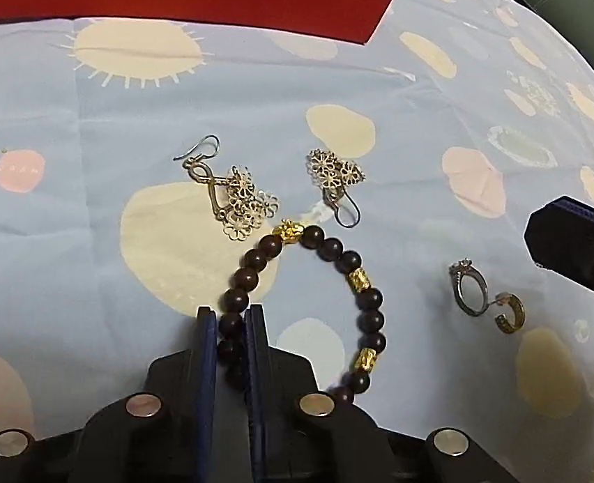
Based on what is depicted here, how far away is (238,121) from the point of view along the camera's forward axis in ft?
0.566

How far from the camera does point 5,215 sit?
0.116 meters

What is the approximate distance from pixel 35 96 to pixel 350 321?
0.148 meters

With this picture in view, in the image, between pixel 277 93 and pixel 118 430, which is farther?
pixel 277 93

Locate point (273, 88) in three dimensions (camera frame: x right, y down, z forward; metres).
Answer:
(-0.010, -0.071, 0.192)

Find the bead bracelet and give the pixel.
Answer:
(305, 305)

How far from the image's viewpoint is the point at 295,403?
8.2 cm

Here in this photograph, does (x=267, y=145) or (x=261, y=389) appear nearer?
(x=261, y=389)

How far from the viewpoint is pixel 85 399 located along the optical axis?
10.1 cm

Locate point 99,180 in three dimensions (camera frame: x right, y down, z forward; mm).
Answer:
(-67, -21, 136)

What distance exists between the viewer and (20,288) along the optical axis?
0.355 feet

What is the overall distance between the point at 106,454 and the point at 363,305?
0.343ft

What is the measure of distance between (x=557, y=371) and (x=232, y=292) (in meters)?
0.156

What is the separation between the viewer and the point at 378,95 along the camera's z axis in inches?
8.68

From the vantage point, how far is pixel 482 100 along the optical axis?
26.8 centimetres

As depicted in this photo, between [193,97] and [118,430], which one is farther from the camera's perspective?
[193,97]

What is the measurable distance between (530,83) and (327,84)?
24.2cm

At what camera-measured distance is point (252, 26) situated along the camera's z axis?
21.4 centimetres
